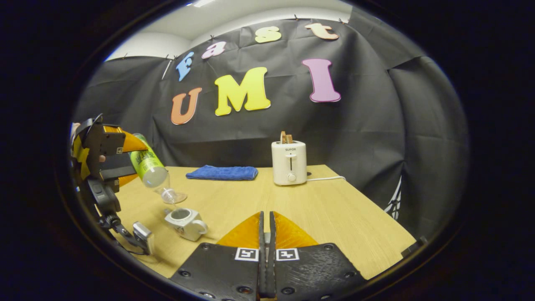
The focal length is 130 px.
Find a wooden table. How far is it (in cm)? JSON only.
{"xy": [334, 217], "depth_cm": 23.7}
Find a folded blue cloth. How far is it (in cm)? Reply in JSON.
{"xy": [222, 172], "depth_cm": 59.7}
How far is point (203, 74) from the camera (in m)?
0.730
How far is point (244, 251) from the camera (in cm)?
6.3
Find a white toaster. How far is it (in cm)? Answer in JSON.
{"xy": [289, 162], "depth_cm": 44.6}
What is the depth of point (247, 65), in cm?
64.8
